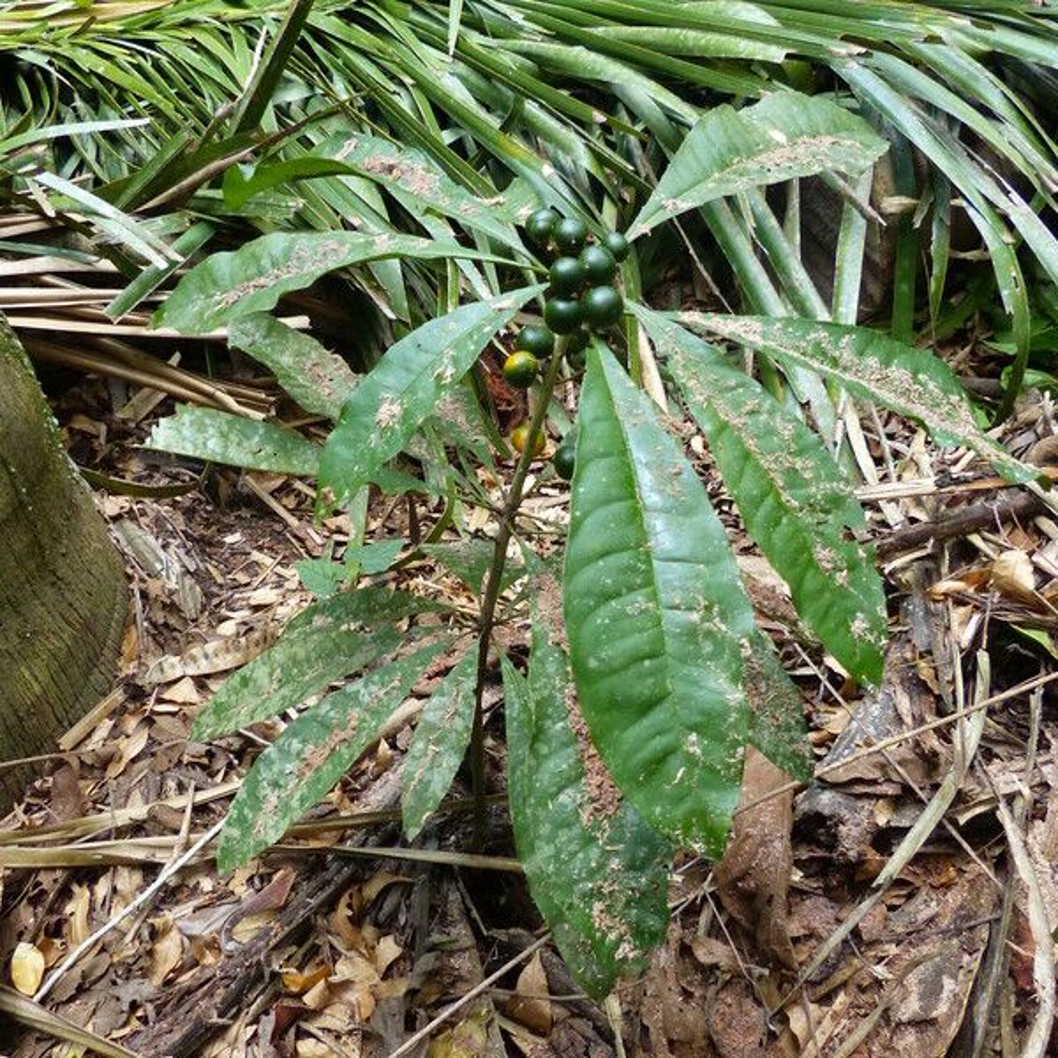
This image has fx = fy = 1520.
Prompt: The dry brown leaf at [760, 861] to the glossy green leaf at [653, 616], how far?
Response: 29.9 centimeters

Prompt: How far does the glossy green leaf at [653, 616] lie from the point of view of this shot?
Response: 55.9 centimeters

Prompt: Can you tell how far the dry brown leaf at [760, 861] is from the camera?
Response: 80.9 centimeters

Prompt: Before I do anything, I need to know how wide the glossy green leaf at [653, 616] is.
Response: 6.7 centimeters

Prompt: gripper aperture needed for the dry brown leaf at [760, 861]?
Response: 3.8 centimeters

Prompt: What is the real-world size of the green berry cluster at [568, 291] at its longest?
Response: 7.0 centimeters

